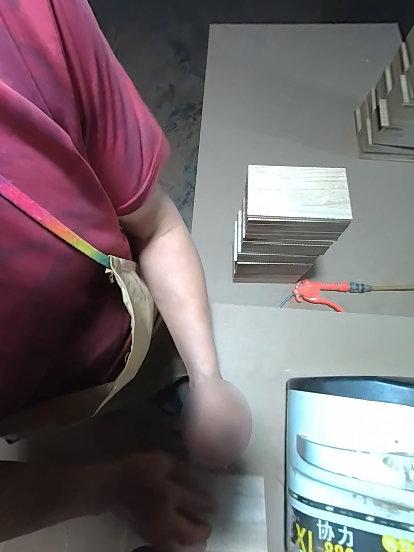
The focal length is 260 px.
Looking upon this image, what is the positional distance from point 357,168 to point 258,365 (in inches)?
29.33

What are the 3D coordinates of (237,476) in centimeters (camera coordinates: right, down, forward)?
(4.9, 32.4, 42.5)

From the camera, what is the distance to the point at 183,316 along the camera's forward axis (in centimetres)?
36.2

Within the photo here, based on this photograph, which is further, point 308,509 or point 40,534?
point 40,534

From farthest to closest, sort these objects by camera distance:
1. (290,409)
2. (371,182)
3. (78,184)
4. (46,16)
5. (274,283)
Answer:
(371,182) → (274,283) → (290,409) → (78,184) → (46,16)

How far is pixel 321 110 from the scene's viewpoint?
109.1 cm

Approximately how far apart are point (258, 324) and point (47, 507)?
406mm

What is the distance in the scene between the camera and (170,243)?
1.144 ft

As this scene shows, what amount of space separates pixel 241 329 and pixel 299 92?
1.078 meters

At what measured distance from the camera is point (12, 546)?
3.848 feet

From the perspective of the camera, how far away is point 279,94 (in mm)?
1115

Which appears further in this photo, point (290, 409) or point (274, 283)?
point (274, 283)

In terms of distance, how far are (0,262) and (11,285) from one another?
19 mm

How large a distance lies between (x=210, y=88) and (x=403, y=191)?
0.931m

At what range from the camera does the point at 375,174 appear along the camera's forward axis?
0.842 m

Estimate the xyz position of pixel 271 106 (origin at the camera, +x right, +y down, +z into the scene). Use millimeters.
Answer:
(280, -741, 1143)

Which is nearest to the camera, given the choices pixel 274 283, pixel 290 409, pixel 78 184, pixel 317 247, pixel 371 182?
pixel 78 184

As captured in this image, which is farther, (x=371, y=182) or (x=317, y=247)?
(x=371, y=182)

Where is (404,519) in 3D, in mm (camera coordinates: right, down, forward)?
(239, 295, 318)

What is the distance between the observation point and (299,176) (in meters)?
0.429

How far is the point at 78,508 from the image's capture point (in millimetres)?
353

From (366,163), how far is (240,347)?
750mm

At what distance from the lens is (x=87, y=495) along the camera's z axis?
362 mm
